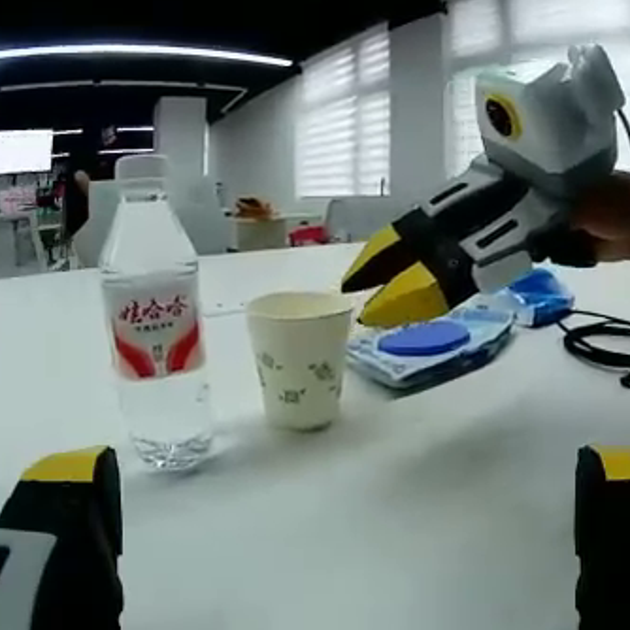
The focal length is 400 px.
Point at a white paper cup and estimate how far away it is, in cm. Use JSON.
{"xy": [298, 331], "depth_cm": 22.9}
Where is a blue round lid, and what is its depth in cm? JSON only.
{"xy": [436, 336], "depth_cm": 38.8}
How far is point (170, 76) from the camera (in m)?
4.43
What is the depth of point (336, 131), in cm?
399.5
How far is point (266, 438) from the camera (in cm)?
23.8
